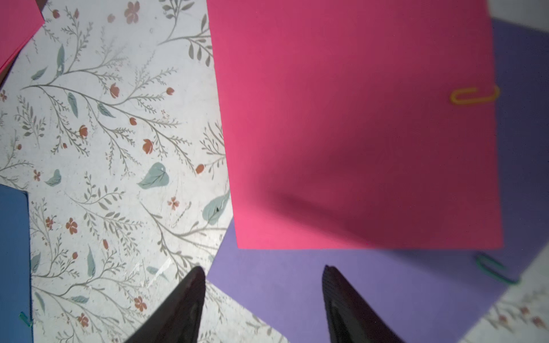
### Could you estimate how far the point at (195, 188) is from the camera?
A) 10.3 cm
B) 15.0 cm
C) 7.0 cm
B

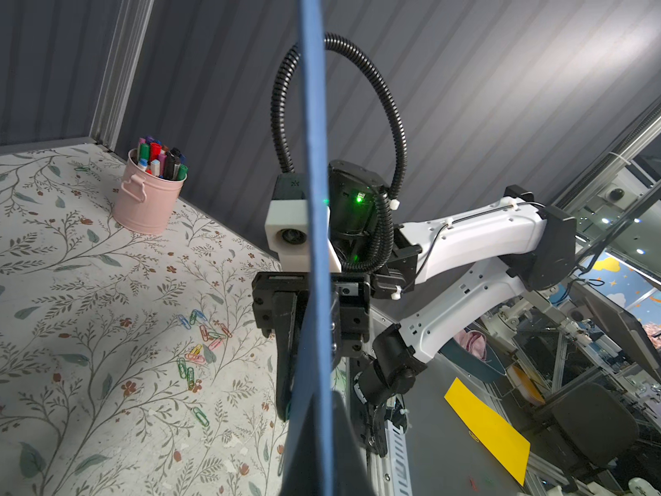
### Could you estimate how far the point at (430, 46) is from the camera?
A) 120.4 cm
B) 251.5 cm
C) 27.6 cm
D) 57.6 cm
D

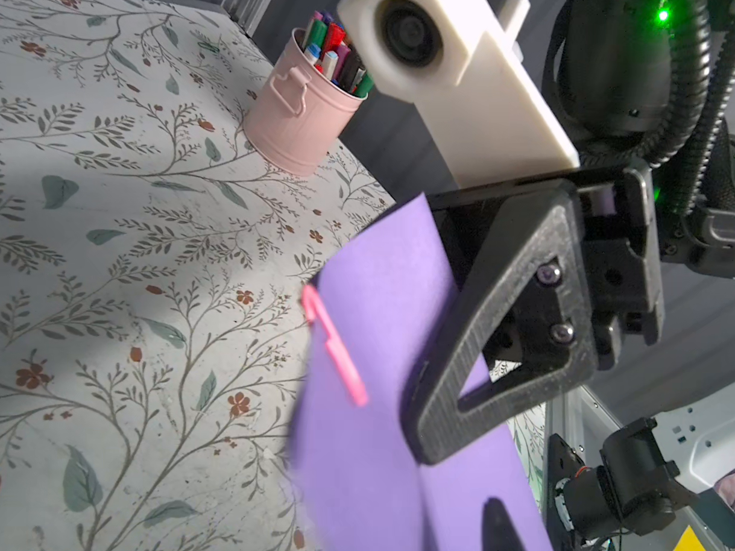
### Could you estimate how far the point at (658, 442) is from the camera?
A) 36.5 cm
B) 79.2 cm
A

